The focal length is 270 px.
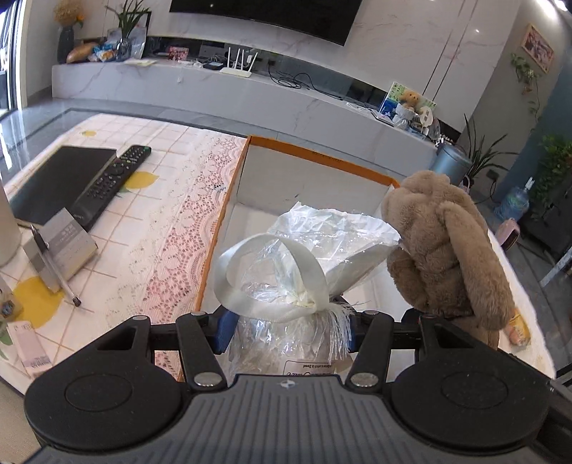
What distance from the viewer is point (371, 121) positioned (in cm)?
154.9

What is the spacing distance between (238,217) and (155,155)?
0.210 m

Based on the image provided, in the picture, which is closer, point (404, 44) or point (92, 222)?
point (92, 222)

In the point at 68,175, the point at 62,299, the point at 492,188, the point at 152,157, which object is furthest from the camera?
the point at 492,188

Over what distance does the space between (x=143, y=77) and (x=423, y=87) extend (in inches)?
76.98

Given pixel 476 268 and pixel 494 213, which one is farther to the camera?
pixel 494 213

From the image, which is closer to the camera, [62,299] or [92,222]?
[62,299]

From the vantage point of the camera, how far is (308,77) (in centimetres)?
159.7

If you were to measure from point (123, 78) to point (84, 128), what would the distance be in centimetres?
140.8

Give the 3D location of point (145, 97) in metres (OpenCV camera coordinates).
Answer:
(-0.953, -0.956, 1.453)

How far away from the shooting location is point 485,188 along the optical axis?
6.751ft

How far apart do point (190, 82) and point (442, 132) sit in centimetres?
188.3

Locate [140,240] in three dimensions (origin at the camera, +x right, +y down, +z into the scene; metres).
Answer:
(-0.177, 0.002, 0.294)

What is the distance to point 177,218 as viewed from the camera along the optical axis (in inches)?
13.23

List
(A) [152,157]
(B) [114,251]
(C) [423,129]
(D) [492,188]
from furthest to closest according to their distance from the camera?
(D) [492,188] > (C) [423,129] > (A) [152,157] > (B) [114,251]

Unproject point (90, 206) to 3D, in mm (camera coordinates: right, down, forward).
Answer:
(-262, -44, 288)

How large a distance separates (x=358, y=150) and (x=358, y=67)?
600 mm

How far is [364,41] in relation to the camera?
1.364 metres

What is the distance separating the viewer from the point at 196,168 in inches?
16.72

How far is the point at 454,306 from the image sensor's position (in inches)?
5.13

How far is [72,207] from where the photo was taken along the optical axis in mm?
275

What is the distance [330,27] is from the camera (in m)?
1.248

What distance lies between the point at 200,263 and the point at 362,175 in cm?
23.7
